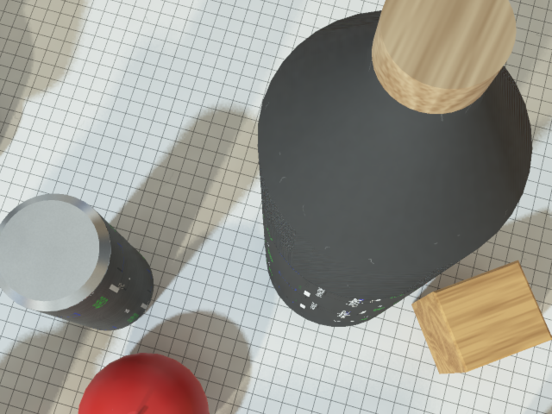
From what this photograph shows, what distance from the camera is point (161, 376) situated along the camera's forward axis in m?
0.40

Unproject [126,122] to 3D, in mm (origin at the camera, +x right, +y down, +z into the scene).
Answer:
(-95, -54, 493)

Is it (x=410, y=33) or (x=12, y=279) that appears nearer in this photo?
(x=410, y=33)

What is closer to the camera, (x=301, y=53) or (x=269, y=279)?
(x=301, y=53)

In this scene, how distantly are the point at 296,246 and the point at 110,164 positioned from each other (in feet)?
0.82

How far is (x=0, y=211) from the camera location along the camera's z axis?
480mm

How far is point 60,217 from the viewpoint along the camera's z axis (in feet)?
1.12

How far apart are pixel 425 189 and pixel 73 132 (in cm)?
33.2

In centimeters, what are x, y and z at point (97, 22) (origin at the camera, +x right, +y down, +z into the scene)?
(-11.8, -12.1, 50.8)

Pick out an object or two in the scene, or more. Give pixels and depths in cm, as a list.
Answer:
- can (72, 264): 33.7 cm

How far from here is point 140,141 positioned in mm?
490

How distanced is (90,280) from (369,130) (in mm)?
181

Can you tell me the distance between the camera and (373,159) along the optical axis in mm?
204

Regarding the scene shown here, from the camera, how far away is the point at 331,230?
231 mm

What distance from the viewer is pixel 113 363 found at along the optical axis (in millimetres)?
415

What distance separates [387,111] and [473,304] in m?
0.23

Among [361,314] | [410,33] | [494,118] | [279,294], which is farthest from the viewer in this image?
[279,294]

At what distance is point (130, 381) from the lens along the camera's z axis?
398 mm
